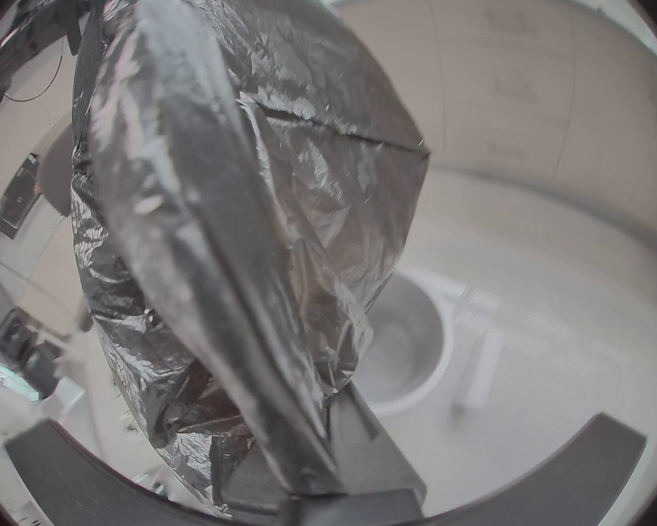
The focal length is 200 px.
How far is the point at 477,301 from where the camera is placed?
0.455 metres

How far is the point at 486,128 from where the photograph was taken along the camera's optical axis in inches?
20.15

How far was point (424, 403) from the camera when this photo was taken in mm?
363

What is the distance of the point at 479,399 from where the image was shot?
269mm

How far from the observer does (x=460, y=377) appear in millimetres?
370

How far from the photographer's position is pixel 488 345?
0.318 metres

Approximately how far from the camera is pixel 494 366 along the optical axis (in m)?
0.291

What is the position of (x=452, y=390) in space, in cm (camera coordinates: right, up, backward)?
(27.8, -28.3, -36.0)

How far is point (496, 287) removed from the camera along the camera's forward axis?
0.458 m

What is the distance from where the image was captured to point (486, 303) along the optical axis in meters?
0.445
